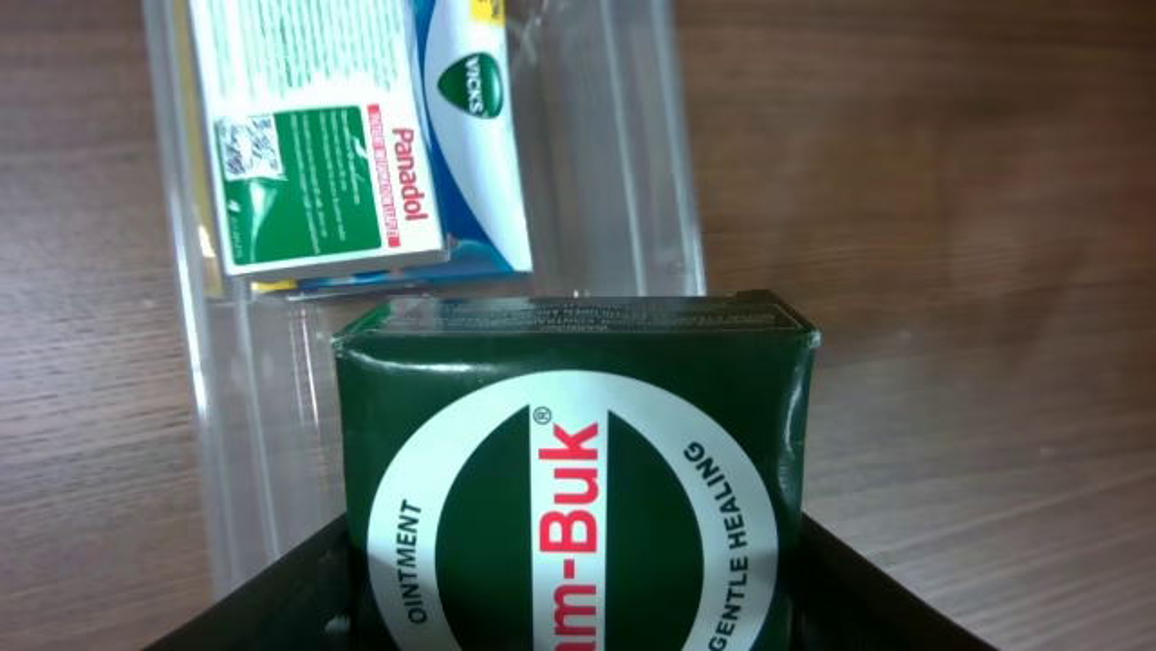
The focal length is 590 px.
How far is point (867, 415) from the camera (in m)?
0.300
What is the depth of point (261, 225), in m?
0.138
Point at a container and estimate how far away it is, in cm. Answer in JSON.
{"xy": [600, 123], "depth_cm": 26.9}
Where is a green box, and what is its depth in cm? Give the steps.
Location: (575, 427)
Endpoints: (347, 477), (801, 470)
Size in pixels = √((801 − 347)² + (477 − 470)²) = 454 px
Physical size ≈ 6.1 cm
Distance from the camera = focal length × physical size / size in pixels = 590 × 6.1 / 454 = 7.9 cm
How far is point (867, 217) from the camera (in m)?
0.306
